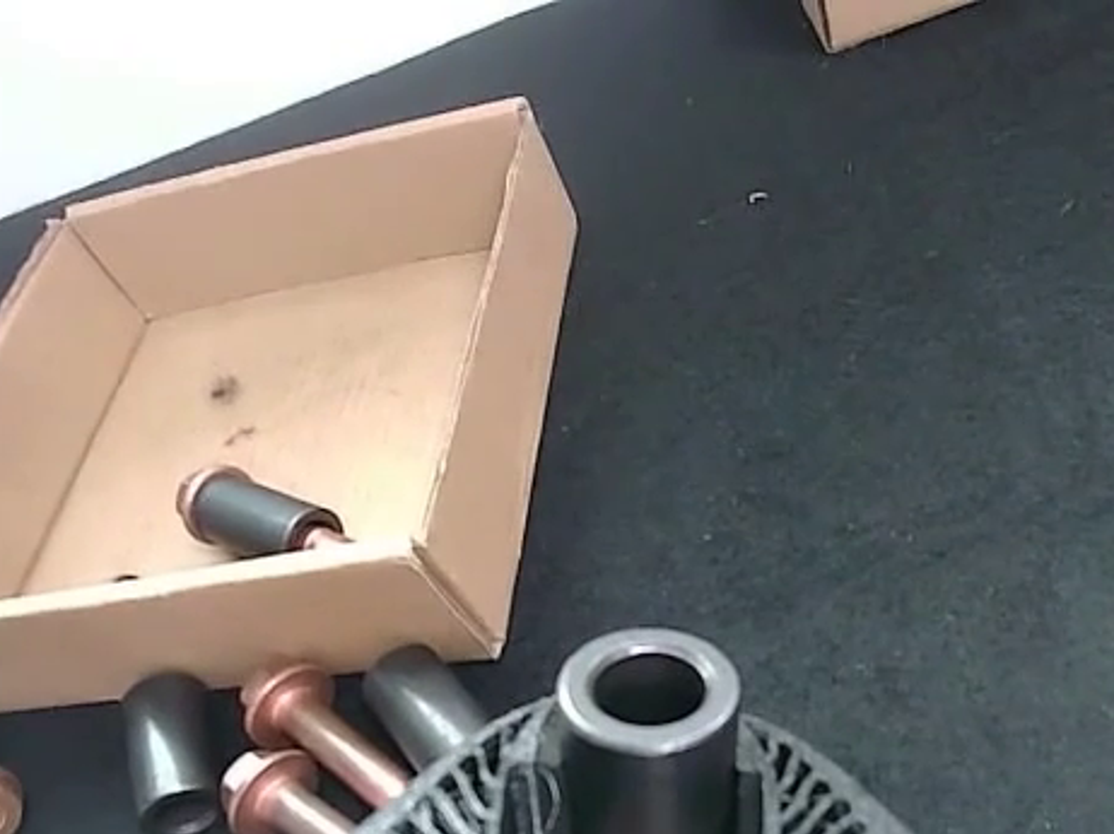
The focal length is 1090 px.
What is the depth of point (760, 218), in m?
0.305
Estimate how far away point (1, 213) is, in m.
0.451
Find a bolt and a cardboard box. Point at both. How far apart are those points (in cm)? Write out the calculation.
Bolt: pixel (268, 784), depth ≈ 22.0 cm
Cardboard box: pixel (326, 319), depth ≈ 33.1 cm
Difference across the image ≈ 12.0 cm
Depth difference = 33.1 − 22.0 = 11.1 cm
Straight-line distance = √(difference across the image² + depth difference²) = √(12.0² + 11.1²) = 16.3 cm
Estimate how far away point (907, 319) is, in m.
0.264
